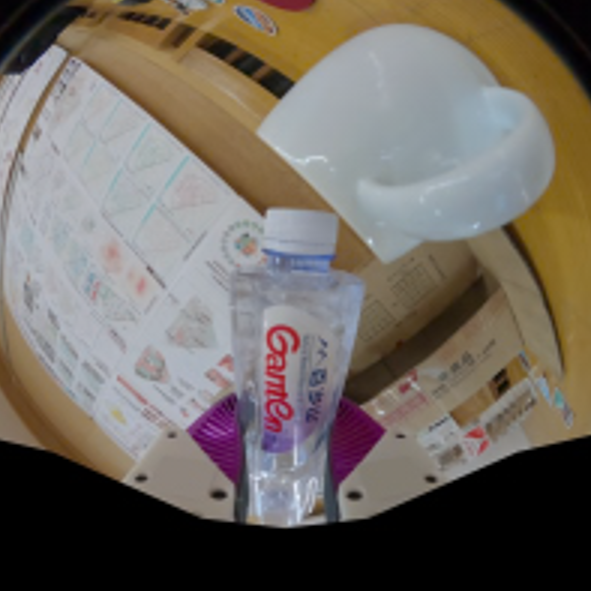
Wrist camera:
the depth at the point at (193,304) (mm)? Tell me briefly.
Around 483 mm.

How far does the camera sit from the point at (184,325) (mm)? Answer in a sentence.
It's 506 mm away.

Depth to the point at (91,334), please. (Unit: mm) Tell me briefly.
Close to 575 mm.

How far does the camera sit from the point at (163,331) (mm)? Tell me briefly.
Approximately 522 mm.

In this picture, how far from the camera is the point at (298,115) (mm)? Answer in a sentence.
The depth is 71 mm.

The point at (412,283) or the point at (217,226), which one's closer? Tell me briefly.
The point at (412,283), I think.

